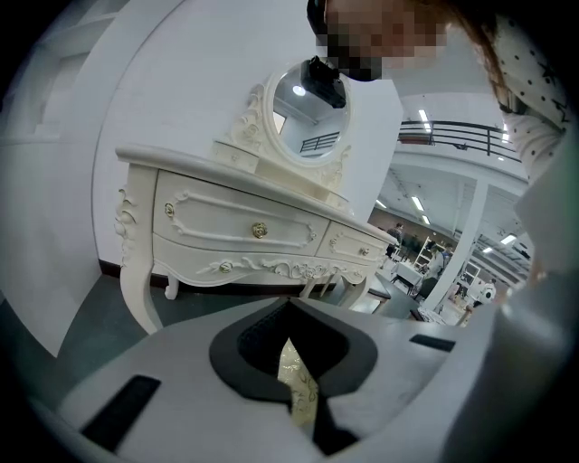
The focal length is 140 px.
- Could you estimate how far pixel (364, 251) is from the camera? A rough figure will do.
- 46 cm
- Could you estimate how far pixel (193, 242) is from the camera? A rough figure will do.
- 21 cm
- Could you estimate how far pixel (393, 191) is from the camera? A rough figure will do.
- 416 cm
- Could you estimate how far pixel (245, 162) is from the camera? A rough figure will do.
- 45 cm
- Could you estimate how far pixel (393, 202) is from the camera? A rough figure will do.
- 469 cm
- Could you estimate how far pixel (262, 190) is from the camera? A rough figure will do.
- 23 cm
